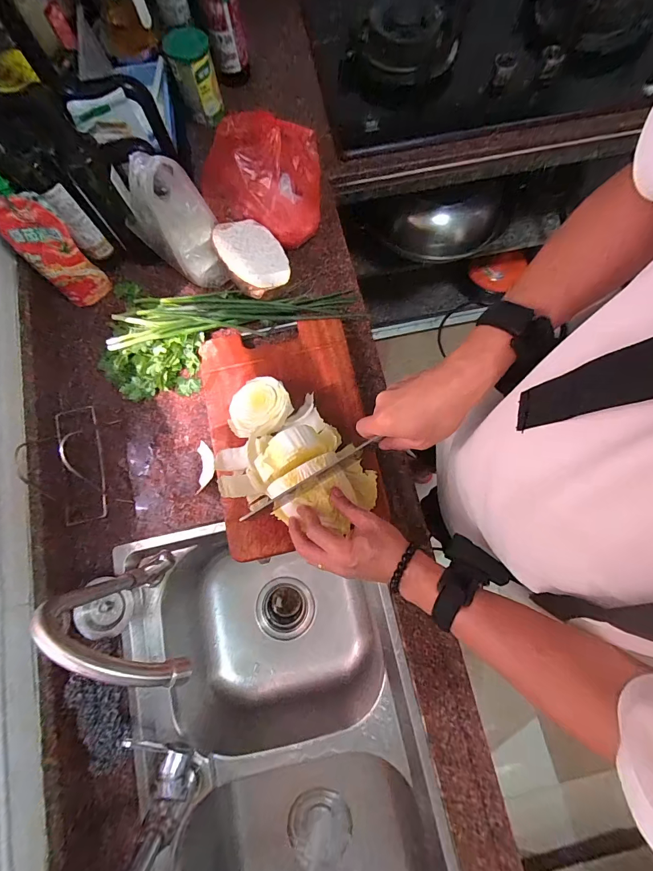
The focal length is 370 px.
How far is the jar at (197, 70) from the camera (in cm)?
69.0
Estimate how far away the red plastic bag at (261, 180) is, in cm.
61.9
